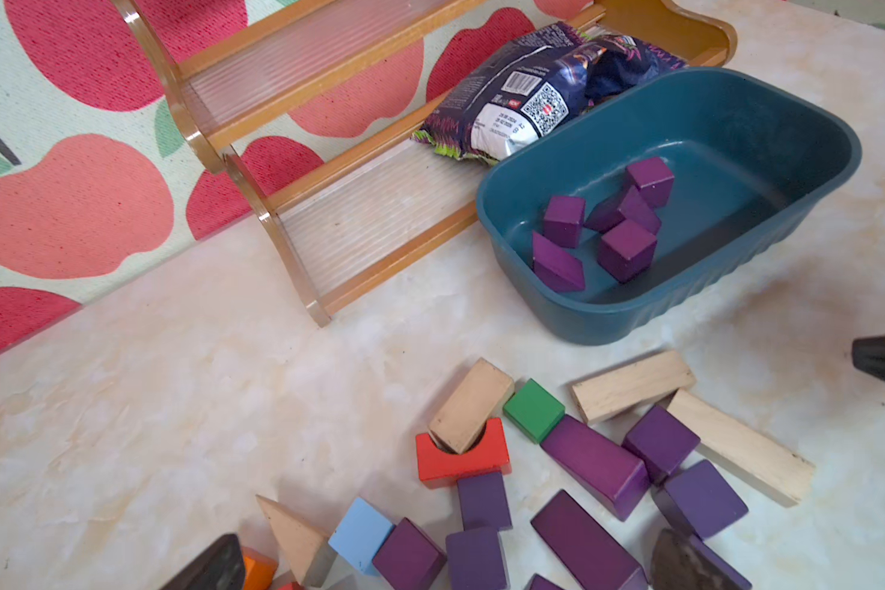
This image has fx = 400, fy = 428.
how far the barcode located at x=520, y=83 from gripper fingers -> 366mm.
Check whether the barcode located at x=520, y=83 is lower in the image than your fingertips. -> No.
